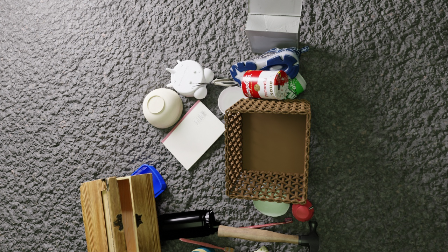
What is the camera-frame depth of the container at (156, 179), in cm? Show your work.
Edges: (139, 167), (163, 191)
Actual span across the line of sight ≈ 12.1 cm
Span in pixels = sqrt((163 - 139)^2 + (191 - 167)^2) = 34 px
Focal length ≈ 320 px
Depth = focal length * actual span / span in pixels = 320 * 12.1 / 34 = 113.9 cm
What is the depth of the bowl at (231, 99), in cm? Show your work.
Edges: (218, 106), (242, 89)
Actual span across the line of sight ≈ 10.1 cm
Span in pixels = sqrt((242 - 218)^2 + (106 - 89)^2) = 29 px
Depth = focal length * actual span / span in pixels = 320 * 10.1 / 29 = 111.4 cm
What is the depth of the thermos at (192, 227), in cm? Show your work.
Edges: (159, 229), (220, 222)
Actual span across the line of sight ≈ 20.3 cm
Span in pixels = sqrt((220 - 159)^2 + (229 - 222)^2) = 61 px
Depth = focal length * actual span / span in pixels = 320 * 20.3 / 61 = 106.5 cm
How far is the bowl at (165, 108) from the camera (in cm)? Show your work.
Edges: (142, 108), (182, 108)
Actual span across the line of sight ≈ 14.6 cm
Span in pixels = 182 - 142 = 40 px
Depth = focal length * actual span / span in pixels = 320 * 14.6 / 40 = 116.8 cm
